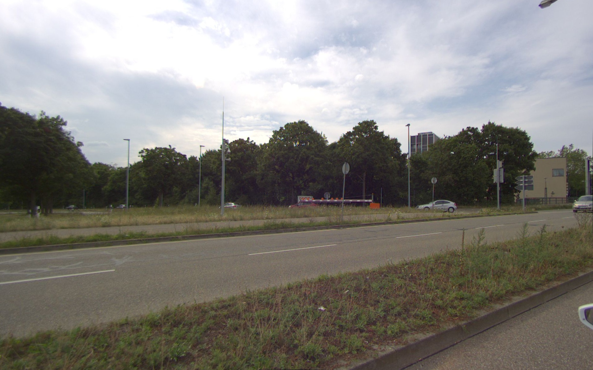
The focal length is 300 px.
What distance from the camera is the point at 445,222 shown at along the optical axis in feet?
53.7

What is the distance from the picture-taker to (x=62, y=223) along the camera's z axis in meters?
12.4

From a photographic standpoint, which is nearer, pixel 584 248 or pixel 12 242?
pixel 584 248

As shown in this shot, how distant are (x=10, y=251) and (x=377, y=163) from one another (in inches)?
1671

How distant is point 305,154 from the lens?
41073 millimetres

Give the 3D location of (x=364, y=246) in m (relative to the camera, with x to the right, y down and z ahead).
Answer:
(1.84, 1.60, 8.49)

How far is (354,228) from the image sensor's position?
13.5 metres

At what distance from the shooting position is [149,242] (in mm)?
9640

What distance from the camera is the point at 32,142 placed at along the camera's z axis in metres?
28.9

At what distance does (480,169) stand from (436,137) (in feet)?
25.3

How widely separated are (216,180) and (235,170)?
24216mm

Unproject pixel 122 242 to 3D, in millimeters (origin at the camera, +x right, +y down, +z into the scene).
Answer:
(-5556, 1674, 9603)

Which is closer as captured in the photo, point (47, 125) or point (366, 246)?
point (366, 246)

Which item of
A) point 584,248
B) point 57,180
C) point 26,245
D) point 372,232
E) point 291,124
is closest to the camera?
point 584,248

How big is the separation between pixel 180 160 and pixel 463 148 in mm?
39379

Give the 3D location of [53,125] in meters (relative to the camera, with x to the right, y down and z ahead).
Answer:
(-26.81, -6.46, 33.31)

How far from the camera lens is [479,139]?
4727cm

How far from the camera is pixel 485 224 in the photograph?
15074 mm

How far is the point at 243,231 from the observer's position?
12135 mm

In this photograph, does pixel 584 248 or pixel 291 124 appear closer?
pixel 584 248

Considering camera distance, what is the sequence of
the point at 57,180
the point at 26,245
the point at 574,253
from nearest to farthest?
the point at 574,253, the point at 26,245, the point at 57,180

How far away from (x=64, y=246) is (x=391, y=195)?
4236 cm

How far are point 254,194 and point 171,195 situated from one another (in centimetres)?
2920
